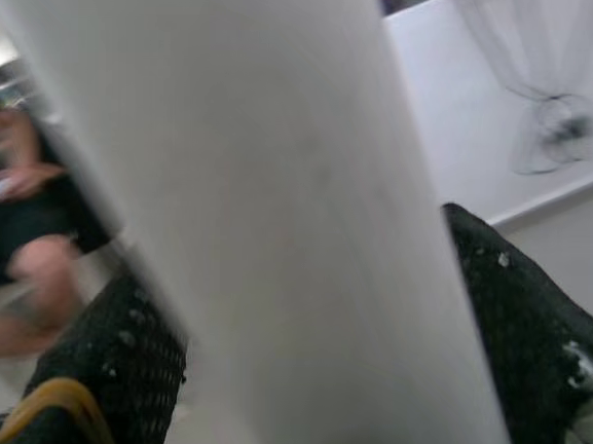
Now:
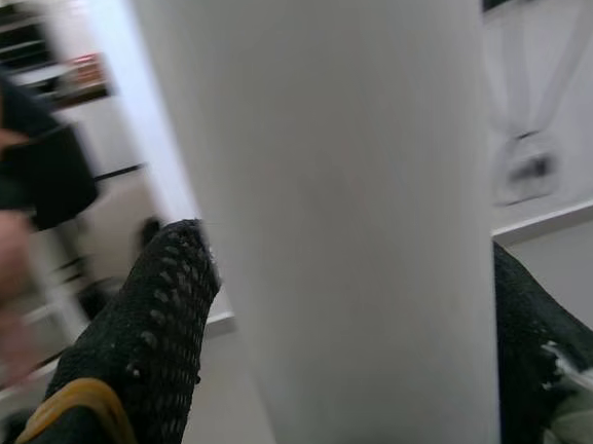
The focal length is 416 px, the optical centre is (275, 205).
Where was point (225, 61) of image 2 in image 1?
out of view
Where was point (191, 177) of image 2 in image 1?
moved
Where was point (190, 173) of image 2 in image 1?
moved
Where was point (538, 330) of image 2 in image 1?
on the gripper
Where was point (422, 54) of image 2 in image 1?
out of view
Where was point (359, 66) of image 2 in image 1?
out of view
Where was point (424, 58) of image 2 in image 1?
out of view
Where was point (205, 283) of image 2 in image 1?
on the gripper
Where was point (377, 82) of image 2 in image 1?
out of view
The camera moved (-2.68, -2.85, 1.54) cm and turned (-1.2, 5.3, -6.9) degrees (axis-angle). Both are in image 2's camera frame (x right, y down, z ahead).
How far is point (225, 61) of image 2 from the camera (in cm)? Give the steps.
Same point in image 1: out of view, so can't triangulate
Depth by eye ~ 4.8 cm
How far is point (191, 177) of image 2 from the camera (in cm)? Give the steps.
Same point in image 1: it moved, so can't triangulate
Depth by eye ~ 6.2 cm
